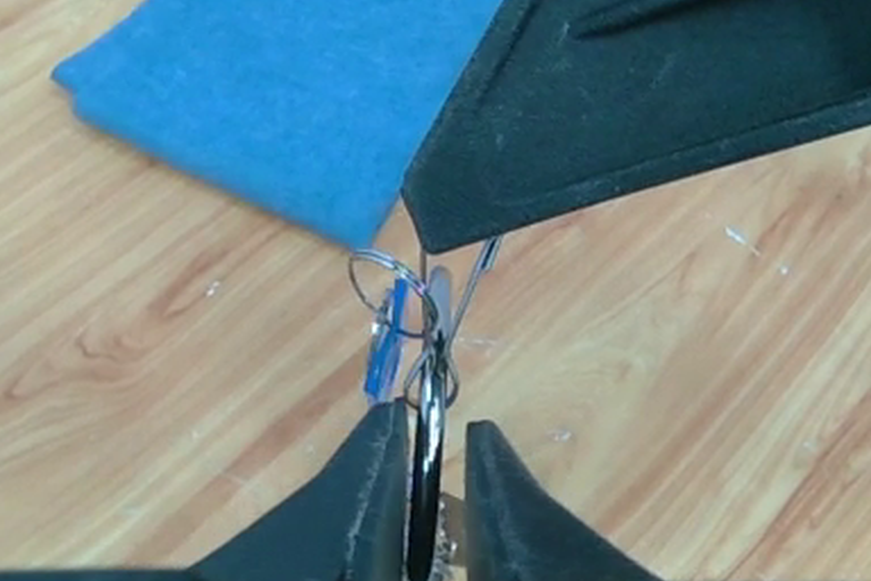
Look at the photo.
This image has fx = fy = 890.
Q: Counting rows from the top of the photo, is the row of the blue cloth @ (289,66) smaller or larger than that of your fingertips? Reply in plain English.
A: The row number is smaller for the blue cloth @ (289,66).
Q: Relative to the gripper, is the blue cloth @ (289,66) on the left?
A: yes
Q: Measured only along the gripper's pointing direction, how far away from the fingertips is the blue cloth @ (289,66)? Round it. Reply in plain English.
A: The blue cloth @ (289,66) is 0.36 m ahead.
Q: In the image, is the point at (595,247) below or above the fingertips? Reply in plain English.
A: The point at (595,247) appears above the fingertips in the image.
